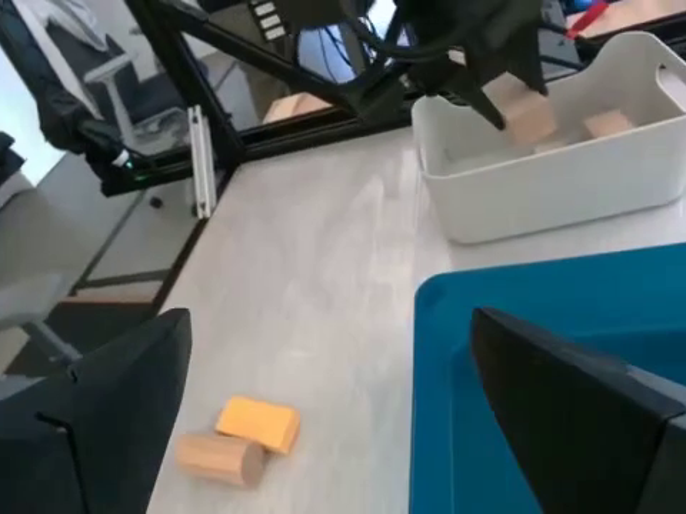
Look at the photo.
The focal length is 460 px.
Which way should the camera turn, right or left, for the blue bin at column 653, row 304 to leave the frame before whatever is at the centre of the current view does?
left
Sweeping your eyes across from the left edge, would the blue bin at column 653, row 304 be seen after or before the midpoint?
after
